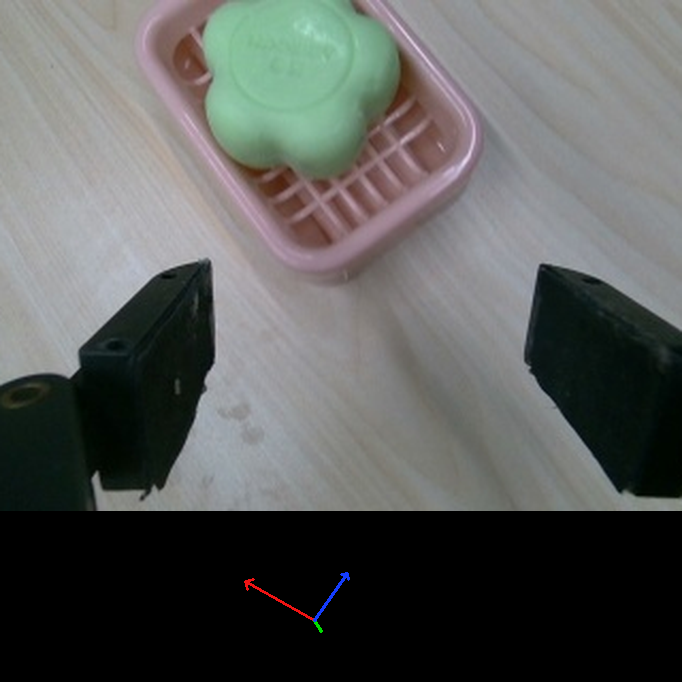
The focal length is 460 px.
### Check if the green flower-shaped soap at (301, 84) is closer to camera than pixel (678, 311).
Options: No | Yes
Yes

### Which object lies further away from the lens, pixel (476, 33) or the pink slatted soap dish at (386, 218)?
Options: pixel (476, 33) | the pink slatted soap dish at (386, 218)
pixel (476, 33)

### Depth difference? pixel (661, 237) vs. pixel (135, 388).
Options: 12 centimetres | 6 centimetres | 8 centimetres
12 centimetres

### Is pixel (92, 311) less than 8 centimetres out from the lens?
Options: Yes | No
No

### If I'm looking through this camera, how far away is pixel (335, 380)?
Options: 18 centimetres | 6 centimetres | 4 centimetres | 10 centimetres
18 centimetres

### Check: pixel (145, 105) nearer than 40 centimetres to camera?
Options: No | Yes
Yes

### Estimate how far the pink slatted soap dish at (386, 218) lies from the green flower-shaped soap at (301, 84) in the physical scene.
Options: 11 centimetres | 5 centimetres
5 centimetres

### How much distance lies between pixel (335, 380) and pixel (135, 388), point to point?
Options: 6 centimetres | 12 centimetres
12 centimetres

